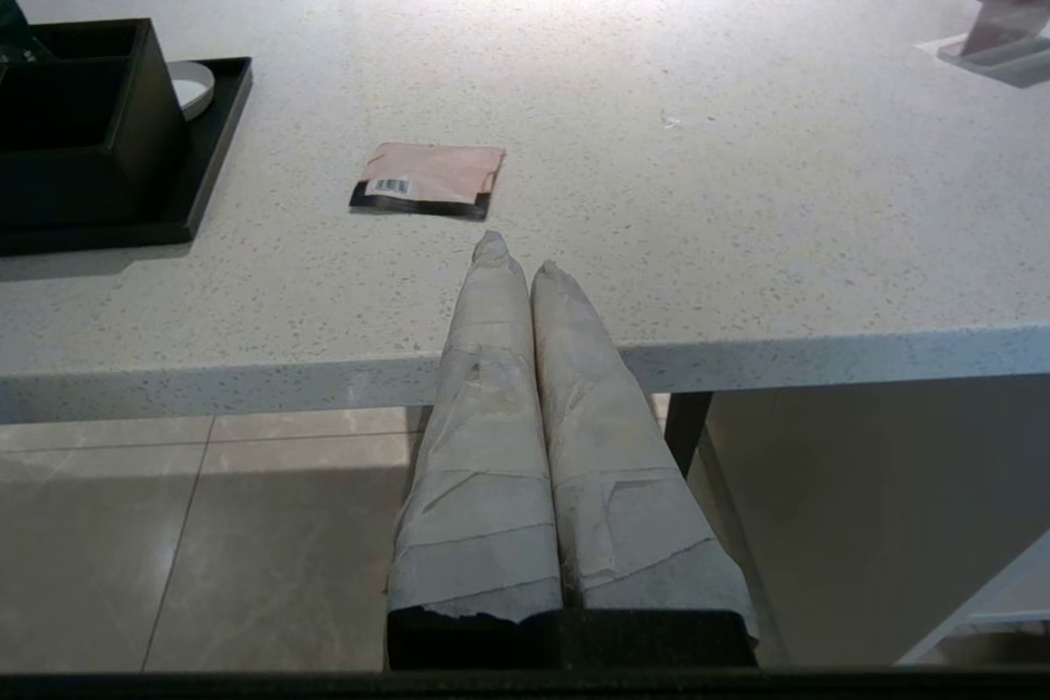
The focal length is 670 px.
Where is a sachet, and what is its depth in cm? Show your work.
Pixel: (427, 178)
Edge pixels: (363, 171), (495, 185)
Size in the image = sqrt((495 - 363)^2 + (185 - 171)^2) = 133 px
Real size ≈ 9.2 cm
Distance from the camera = focal length * real size / size in the image = 670 * 9.2 / 133 = 46.3 cm
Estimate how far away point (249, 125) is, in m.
0.51
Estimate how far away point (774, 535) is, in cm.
100.4
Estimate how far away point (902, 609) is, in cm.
70.3
